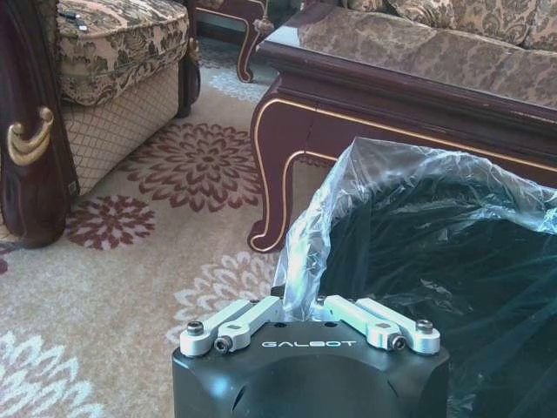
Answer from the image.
Find the depth of the spot at pixel [131, 182].
A. 59 cm B. 103 cm
=> B
How much further from the camera does the spot at pixel [147, 276] appear to be than the spot at pixel [49, 318]?
A. 3 cm B. 12 cm C. 6 cm
=> B
Which of the two, the spot at pixel [373, 37] or the spot at pixel [114, 130], is further from the camera?
A. the spot at pixel [373, 37] B. the spot at pixel [114, 130]
=> B
Need depth of the spot at pixel [113, 325] from the camera.
A. 22 cm B. 32 cm C. 67 cm D. 46 cm
=> C
What's the distance between the spot at pixel [131, 182] and the spot at pixel [113, 325]?
A. 49 cm B. 31 cm C. 77 cm D. 20 cm
=> A
Give me the depth of the spot at pixel [148, 304].
A. 72 cm B. 139 cm
=> A
How far is the spot at pixel [49, 318] from the spot at pixel [148, 304]?
A. 28 cm B. 18 cm C. 12 cm D. 8 cm
=> B
I need the actual distance from the spot at pixel [373, 37] to the spot at pixel [114, 130], not the on-screen one.
A. 71 cm B. 45 cm
=> A
